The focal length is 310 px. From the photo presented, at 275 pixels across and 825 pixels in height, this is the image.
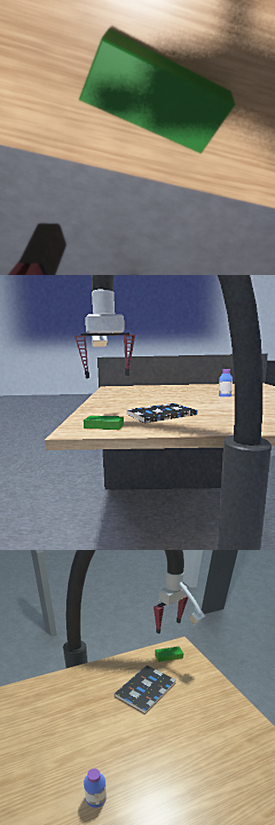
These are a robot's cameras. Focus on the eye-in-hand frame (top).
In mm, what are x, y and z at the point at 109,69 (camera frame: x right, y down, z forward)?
(-18, -45, 209)

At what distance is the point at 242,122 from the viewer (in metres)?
0.246

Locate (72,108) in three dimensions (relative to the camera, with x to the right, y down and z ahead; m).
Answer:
(-0.051, -0.023, 0.258)

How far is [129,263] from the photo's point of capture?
4.778 ft

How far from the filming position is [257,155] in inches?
10.30

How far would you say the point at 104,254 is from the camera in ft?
4.713

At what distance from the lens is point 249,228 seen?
1253 mm

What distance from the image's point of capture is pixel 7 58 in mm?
241

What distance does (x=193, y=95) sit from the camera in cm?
21.1

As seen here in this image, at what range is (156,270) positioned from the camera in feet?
4.830

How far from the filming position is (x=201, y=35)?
21.4cm

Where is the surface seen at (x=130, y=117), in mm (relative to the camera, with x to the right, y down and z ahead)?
(-5, -14, 226)
